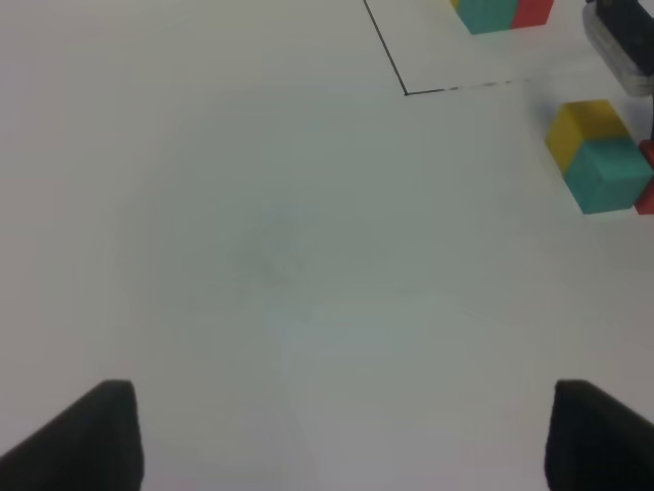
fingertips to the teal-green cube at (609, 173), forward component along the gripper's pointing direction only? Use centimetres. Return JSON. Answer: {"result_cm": 32.2}
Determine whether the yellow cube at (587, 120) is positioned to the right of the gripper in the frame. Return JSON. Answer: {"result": true}
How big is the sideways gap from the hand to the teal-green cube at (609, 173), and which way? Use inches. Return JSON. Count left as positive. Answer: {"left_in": -7.6}
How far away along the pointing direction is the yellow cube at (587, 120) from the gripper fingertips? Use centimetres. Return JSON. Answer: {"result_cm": 36.6}
